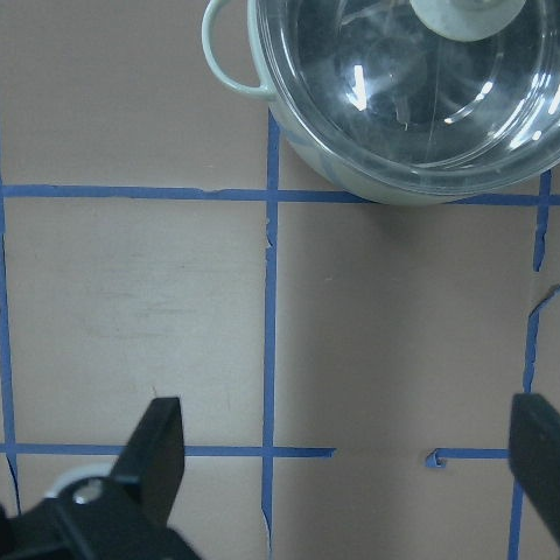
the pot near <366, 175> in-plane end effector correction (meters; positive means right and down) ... +0.022, -0.063
